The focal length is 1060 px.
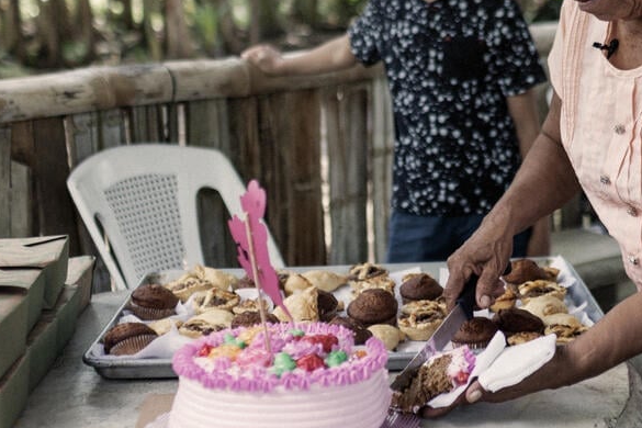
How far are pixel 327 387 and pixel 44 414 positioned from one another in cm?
48

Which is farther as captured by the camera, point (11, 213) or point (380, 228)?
point (380, 228)

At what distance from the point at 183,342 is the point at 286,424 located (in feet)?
1.47

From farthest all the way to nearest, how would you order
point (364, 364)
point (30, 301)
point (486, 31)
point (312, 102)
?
1. point (312, 102)
2. point (486, 31)
3. point (30, 301)
4. point (364, 364)

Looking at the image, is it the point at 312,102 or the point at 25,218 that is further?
the point at 312,102

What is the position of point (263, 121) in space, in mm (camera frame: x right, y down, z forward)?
(-177, -292, 3365)

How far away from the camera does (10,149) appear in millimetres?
2786

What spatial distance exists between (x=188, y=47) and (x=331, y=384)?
14.0 ft

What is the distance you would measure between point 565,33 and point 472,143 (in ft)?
3.83

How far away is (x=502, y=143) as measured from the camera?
288cm

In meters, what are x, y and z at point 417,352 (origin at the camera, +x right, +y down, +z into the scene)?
(0.15, 0.21, 1.61)

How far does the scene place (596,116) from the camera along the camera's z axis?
61.2 inches

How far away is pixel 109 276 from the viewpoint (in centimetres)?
302

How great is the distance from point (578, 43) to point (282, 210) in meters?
1.89

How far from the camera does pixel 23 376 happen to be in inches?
60.2

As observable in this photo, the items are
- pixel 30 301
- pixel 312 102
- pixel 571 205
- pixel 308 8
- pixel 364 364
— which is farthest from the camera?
pixel 308 8

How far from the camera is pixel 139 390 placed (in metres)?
1.62

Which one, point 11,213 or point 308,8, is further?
point 308,8

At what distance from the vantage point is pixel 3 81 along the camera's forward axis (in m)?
2.79

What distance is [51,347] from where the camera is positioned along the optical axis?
170cm

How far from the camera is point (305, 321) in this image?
1748 mm

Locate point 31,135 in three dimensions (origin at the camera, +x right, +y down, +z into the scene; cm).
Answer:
(-74, -20, 282)

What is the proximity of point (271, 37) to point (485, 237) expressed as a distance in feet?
15.8
